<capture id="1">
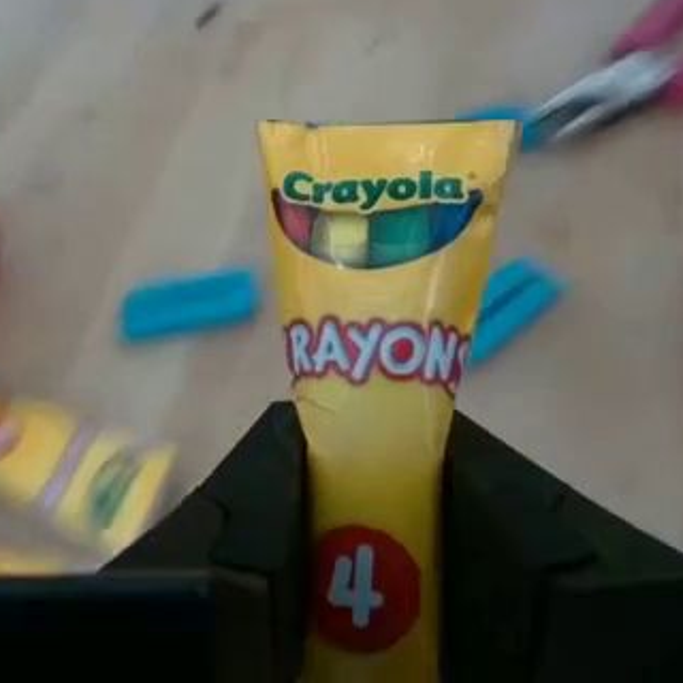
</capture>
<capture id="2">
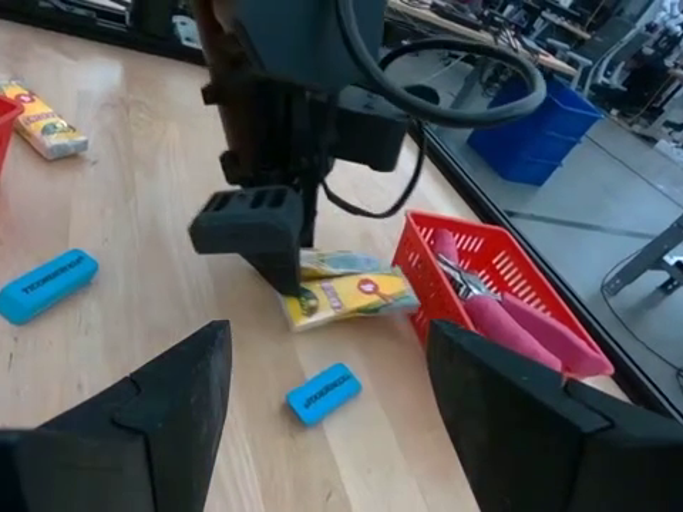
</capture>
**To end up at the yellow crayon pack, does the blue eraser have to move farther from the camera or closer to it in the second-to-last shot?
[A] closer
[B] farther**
[A]

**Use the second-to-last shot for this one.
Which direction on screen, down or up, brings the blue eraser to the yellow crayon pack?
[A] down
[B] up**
[B]

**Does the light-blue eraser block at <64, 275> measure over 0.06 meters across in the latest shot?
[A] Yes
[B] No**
[B]

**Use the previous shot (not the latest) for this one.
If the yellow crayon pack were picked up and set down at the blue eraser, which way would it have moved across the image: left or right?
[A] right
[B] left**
[B]

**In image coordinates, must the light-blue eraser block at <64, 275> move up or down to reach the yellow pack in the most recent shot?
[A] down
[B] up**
[B]

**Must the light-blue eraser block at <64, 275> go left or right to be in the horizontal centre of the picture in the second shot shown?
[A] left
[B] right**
[B]

